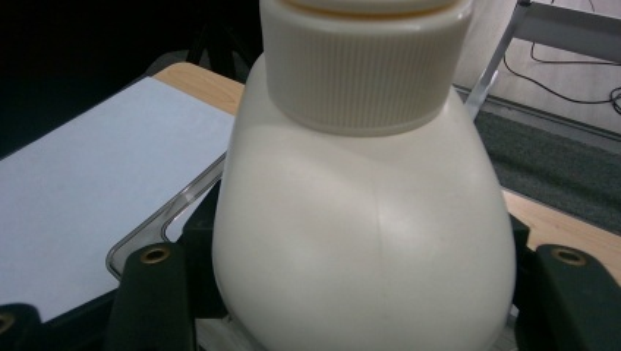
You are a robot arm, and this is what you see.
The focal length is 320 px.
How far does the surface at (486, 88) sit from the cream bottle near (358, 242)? ~1637 mm
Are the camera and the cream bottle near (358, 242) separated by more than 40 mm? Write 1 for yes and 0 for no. 1
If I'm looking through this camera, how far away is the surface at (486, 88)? ~1434 mm
